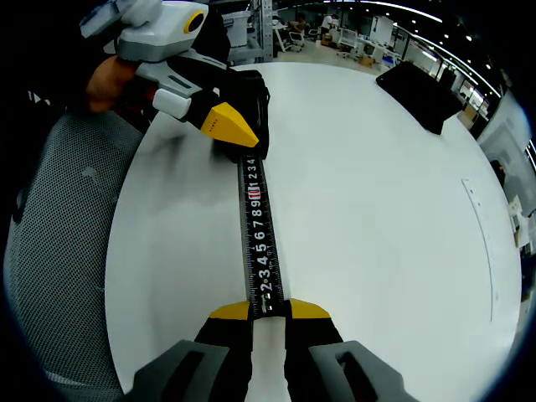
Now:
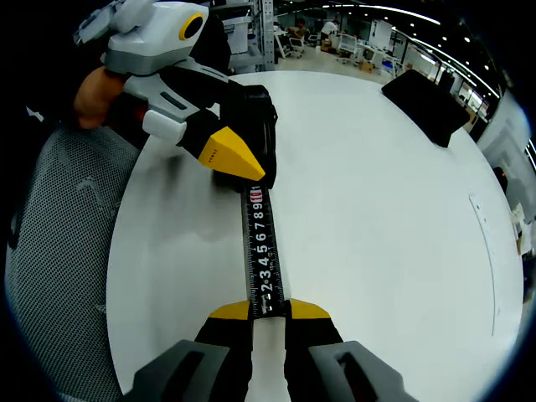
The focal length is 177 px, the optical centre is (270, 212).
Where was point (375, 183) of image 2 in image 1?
[364, 160]
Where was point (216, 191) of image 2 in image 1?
[215, 165]
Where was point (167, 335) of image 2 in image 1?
[162, 300]
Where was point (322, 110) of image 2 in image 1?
[316, 97]
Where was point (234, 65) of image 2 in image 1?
[233, 58]
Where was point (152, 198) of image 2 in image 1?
[154, 174]
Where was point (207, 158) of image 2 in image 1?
[208, 128]
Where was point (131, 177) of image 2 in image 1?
[135, 158]
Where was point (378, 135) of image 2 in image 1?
[370, 119]
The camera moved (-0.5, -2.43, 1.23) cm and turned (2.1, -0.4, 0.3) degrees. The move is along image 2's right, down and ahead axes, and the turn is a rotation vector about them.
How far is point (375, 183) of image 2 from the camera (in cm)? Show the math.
In image 1: (364, 160)
Lens distortion: too large to triangulate
Estimated depth ≈ 17.8 cm
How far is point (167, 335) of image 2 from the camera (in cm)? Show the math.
In image 1: (162, 300)
Lens distortion: too large to triangulate
Estimated depth ≈ 10.9 cm
